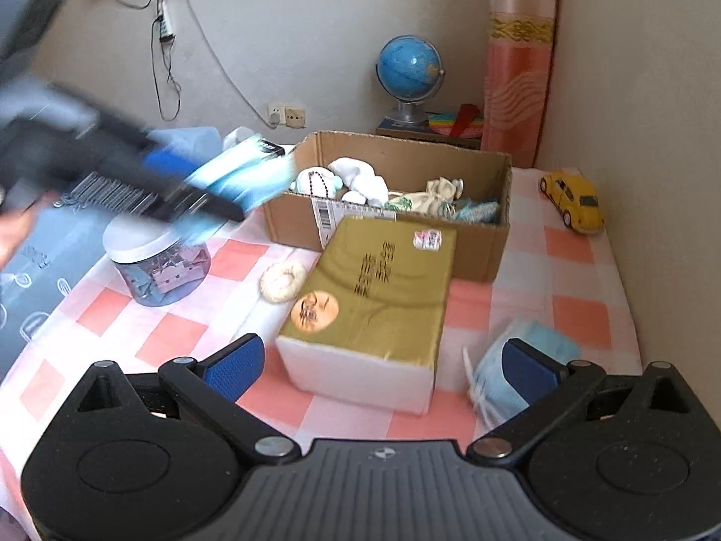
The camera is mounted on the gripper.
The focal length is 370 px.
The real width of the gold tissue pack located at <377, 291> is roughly 93 mm.
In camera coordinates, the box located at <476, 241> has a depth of 294 mm.
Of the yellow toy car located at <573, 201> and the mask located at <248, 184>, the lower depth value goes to the mask.
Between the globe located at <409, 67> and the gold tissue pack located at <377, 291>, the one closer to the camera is the gold tissue pack.
